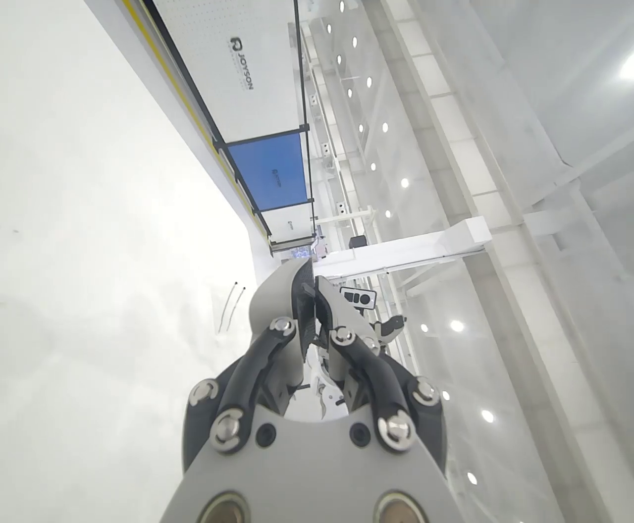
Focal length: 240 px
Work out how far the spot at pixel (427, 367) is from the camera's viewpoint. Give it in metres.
About 4.486 m

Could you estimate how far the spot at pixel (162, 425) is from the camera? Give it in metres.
About 0.244 m

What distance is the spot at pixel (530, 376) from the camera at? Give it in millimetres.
About 2615 mm

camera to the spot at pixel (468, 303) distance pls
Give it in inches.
About 133.2 in

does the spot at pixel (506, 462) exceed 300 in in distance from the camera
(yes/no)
No

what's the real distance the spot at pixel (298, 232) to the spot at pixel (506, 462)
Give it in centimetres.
About 460.2 cm

